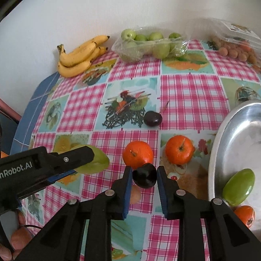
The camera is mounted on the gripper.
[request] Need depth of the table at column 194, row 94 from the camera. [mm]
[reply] 198 millimeters
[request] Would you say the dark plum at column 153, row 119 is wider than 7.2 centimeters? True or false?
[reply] false
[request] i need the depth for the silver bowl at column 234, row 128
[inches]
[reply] 6.0 inches
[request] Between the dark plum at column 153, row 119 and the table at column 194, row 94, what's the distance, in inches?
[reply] 3.7 inches
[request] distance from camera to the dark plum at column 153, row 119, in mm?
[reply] 180 millimeters
